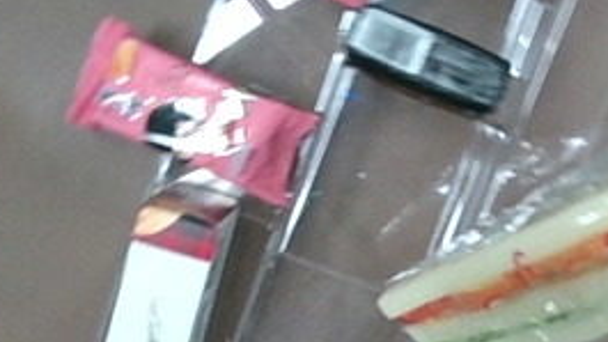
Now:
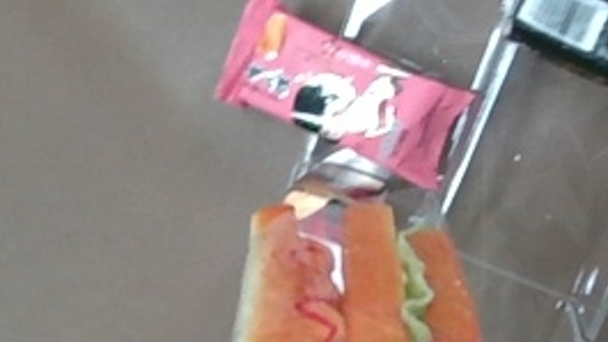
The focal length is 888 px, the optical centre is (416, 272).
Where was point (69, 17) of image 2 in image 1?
out of view
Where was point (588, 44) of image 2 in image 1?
[414, 68]
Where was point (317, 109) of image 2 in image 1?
[169, 130]
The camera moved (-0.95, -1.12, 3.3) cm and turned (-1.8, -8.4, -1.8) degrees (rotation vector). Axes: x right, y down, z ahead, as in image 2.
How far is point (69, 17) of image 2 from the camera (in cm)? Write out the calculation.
In image 1: out of view, so can't triangulate
Depth ≈ 51.3 cm
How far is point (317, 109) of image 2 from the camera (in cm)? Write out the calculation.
In image 1: (169, 130)
Lens distortion: small
With the camera's turn undone = (169, 130) rotated by (1.8, 8.4, 1.8) degrees = (309, 100)
Disparity in y = 100 − 109 = -9 px, too small to triangulate
Depth ≈ 43.9 cm
